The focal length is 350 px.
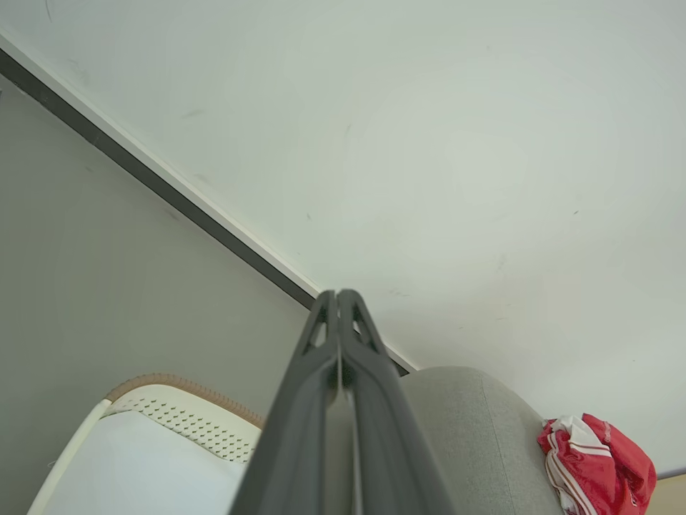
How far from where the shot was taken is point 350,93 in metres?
0.58

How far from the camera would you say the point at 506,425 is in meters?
0.56

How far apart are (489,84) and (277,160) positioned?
37.6cm

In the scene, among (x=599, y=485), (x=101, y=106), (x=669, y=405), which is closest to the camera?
(x=599, y=485)

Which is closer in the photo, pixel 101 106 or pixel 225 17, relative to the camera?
pixel 225 17

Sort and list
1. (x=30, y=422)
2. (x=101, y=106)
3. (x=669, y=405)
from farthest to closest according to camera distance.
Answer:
(x=669, y=405) → (x=101, y=106) → (x=30, y=422)

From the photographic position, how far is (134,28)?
0.54 meters

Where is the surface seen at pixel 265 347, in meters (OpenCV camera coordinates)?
(-0.162, 0.188, 0.718)

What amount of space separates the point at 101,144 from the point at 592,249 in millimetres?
999

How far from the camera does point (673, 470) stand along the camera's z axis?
1.30 meters

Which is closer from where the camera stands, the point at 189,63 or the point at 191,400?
the point at 191,400

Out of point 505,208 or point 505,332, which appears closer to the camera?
point 505,208

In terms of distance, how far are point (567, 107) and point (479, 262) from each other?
1.071 ft

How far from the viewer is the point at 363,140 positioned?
62.7 centimetres

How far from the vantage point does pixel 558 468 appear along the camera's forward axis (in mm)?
514

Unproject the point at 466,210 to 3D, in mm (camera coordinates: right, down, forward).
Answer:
(243, -92, 697)

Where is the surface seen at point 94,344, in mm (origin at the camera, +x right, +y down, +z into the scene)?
(-356, 124, 476)

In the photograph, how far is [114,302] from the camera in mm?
531

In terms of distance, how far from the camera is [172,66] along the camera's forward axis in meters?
0.57

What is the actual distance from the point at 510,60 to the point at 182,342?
692 mm

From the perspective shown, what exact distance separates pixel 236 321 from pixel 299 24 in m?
0.53

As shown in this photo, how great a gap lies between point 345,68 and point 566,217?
19.73 inches

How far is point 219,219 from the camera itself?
2.404 feet
